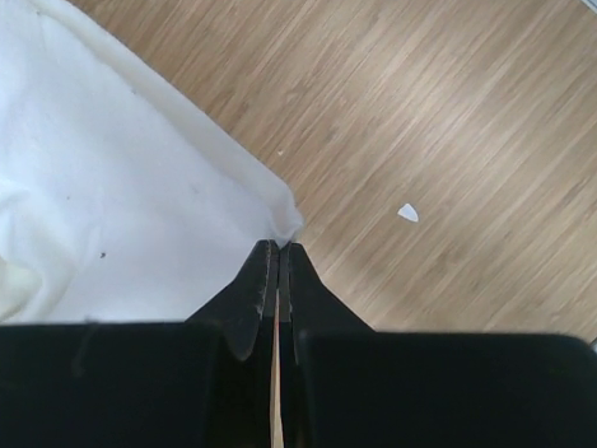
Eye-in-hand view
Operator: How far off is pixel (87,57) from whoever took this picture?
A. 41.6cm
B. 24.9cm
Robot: B
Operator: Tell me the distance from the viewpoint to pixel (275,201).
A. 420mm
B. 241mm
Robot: B
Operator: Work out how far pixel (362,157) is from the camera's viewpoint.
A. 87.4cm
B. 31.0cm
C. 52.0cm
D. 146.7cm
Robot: B
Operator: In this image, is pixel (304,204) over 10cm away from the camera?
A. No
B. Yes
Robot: B
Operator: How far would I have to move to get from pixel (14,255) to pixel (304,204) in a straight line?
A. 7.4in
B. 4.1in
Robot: A
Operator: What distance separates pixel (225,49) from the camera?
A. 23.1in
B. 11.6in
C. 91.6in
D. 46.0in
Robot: B
